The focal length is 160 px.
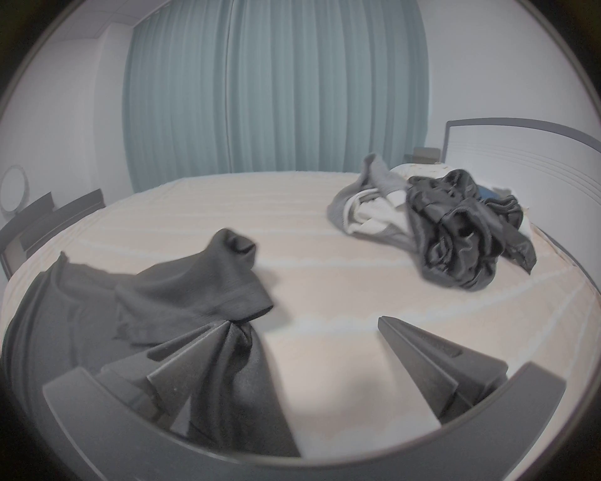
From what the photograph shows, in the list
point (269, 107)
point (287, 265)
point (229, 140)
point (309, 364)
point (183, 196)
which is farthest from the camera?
point (229, 140)

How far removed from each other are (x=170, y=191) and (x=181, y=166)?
1114 mm

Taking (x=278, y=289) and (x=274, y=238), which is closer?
(x=278, y=289)

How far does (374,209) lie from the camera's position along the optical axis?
0.211 metres

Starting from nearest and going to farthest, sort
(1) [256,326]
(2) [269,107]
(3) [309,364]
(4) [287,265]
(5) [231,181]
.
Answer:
(3) [309,364] < (1) [256,326] < (4) [287,265] < (5) [231,181] < (2) [269,107]

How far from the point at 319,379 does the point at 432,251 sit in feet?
0.528

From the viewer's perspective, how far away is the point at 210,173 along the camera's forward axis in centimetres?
138.1

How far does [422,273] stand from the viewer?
0.148 m

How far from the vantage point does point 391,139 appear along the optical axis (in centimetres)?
112.8

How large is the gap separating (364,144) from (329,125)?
325mm

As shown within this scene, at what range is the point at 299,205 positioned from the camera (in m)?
0.353

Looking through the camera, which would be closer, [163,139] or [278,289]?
[278,289]

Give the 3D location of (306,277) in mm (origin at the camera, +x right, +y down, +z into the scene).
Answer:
(7, 36, 157)

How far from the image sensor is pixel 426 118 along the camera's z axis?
0.938 meters

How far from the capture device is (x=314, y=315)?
0.392 ft

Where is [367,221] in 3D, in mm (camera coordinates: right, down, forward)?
(91, -26, 210)

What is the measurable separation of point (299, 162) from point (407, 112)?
1.041m

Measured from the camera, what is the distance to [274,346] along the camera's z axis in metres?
0.097

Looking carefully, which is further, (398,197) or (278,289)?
(398,197)

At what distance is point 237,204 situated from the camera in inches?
14.49

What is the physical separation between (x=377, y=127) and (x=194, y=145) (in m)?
1.645

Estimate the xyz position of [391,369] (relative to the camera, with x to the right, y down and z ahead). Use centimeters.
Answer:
(5.9, 8.3, 7.8)

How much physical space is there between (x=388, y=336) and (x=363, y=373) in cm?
3.0
